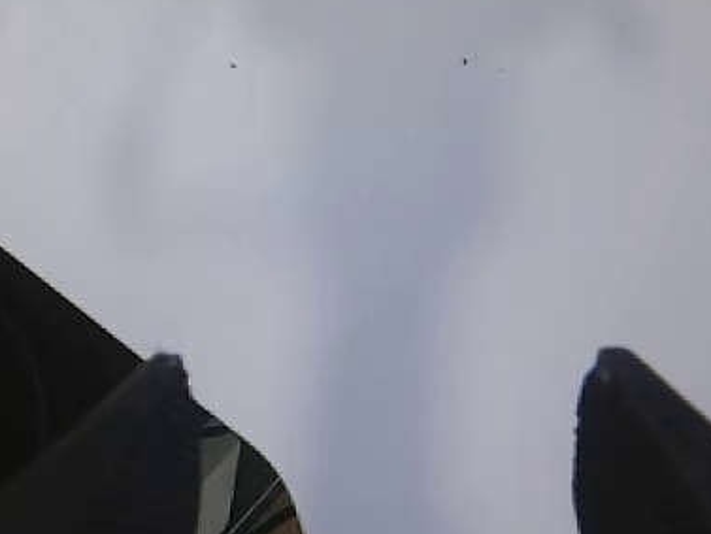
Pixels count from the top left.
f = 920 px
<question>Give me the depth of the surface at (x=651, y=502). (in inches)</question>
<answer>3.7</answer>
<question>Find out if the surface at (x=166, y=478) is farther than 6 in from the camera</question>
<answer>no</answer>
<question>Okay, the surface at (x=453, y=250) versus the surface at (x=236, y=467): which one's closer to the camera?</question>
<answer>surface at (x=453, y=250)</answer>
